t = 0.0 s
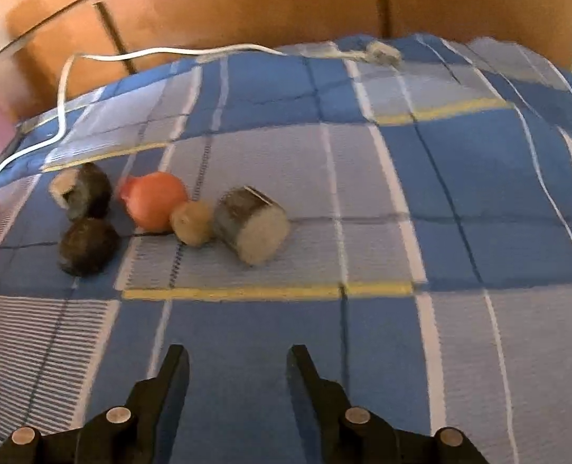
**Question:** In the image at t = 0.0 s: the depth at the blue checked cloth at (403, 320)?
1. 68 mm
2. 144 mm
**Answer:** 2

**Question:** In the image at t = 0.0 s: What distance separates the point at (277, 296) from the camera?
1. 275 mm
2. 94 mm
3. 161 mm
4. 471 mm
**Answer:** 3

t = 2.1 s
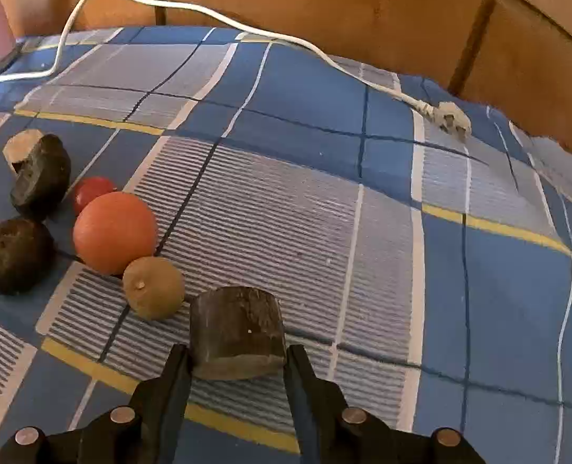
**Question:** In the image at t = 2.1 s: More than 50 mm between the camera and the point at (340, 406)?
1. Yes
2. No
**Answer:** 1

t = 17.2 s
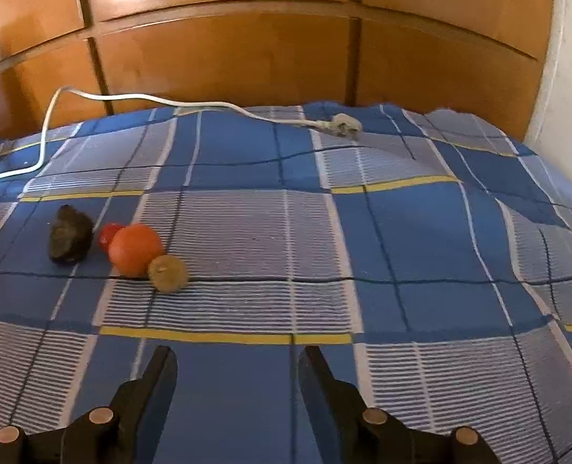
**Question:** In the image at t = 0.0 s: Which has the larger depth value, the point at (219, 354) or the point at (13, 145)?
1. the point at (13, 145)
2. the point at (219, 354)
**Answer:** 1

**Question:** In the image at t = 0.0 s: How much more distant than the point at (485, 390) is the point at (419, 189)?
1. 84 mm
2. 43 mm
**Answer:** 1

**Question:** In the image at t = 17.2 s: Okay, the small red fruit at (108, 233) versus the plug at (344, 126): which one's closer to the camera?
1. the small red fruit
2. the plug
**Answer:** 1

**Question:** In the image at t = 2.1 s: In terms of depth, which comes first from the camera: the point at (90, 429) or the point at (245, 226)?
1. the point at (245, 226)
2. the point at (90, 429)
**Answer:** 2

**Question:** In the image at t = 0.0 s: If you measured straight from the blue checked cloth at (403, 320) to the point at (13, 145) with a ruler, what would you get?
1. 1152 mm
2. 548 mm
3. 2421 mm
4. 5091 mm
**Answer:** 2

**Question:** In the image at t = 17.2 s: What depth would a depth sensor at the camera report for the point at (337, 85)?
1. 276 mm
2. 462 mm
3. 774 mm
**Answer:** 2

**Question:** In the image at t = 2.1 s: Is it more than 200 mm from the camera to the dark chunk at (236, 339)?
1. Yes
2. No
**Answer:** 2

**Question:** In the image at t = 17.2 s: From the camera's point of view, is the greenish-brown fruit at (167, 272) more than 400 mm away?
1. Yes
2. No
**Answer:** 2

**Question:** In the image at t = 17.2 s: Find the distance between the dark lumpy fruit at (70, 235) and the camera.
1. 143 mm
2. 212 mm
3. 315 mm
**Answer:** 2

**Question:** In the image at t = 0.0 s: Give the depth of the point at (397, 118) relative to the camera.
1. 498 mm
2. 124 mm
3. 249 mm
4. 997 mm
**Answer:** 3

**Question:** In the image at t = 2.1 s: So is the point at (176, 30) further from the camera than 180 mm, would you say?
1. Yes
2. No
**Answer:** 1

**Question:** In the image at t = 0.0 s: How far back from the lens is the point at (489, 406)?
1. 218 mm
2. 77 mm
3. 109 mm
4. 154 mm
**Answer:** 3

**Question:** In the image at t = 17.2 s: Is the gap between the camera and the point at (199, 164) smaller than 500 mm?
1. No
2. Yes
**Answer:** 2

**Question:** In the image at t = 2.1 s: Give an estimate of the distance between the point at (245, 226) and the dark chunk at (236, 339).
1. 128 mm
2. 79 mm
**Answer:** 2

